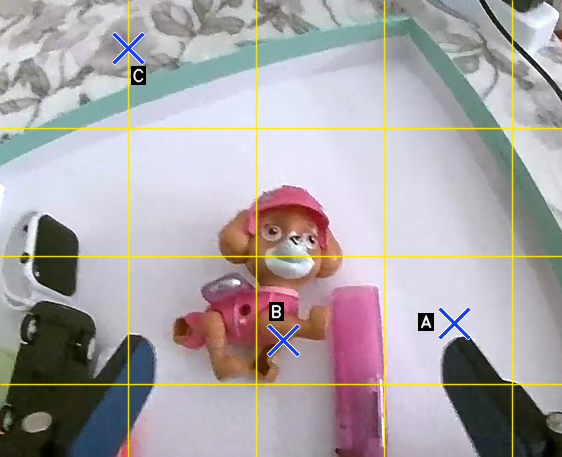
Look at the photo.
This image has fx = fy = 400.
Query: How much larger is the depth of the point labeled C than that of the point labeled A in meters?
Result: 0.113 meters
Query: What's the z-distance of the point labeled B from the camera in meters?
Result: 0.142 meters
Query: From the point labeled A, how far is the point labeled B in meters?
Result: 0.075 meters
